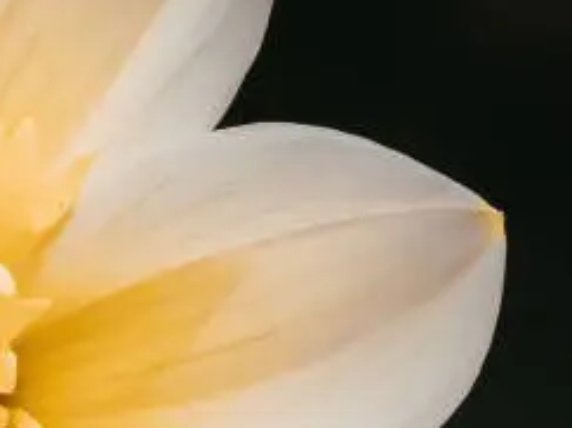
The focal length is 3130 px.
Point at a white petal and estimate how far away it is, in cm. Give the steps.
Location: (264, 306)
Edge pixels: (24, 339), (500, 273)
Size in pixels = √((500 − 24)² + (339 − 273)²) = 481 px
Actual size ≈ 2.2 cm
Distance from the camera = focal length × actual size ÷ size in pixels = 3130 × 2.2 ÷ 481 = 14.3 cm
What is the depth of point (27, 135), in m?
0.145
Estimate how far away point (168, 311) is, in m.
0.145
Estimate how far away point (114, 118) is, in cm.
14.8
